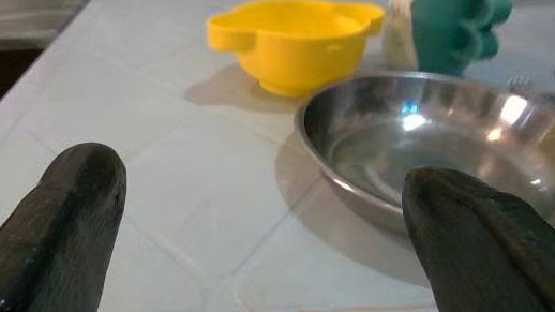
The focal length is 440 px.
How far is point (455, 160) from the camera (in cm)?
26.4
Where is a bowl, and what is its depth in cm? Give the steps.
Position in the image: (299, 45)
Endpoints: (211, 47), (364, 47)
Size in the image = 364 - 211 = 153 px
True size ~ 10.9 cm
Distance = focal length * true size / size in the image = 440 * 10.9 / 153 = 31.3 cm
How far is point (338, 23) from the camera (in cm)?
36.8
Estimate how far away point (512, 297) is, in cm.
6.5
